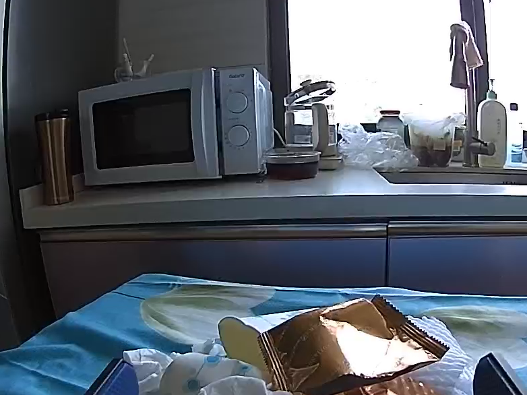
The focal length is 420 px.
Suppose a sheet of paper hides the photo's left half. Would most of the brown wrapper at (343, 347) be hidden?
No.
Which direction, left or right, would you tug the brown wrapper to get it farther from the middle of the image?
Right.
